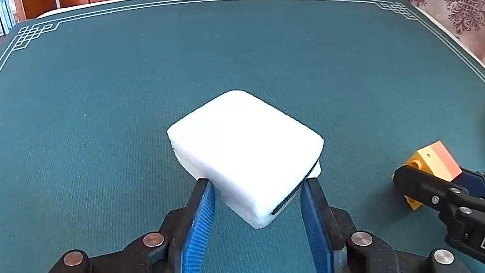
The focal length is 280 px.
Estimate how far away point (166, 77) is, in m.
0.263
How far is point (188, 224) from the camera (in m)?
0.086
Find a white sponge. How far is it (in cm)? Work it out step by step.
Pixel: (236, 141)
Edge pixels: (214, 185), (278, 110)
Span in pixels = √((278 − 214)² + (185 − 110)²) = 99 px
Real span ≈ 4.4 cm
Depth = focal length × real span ÷ span in pixels = 280 × 4.4 ÷ 99 = 12.4 cm
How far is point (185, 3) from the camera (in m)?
0.388
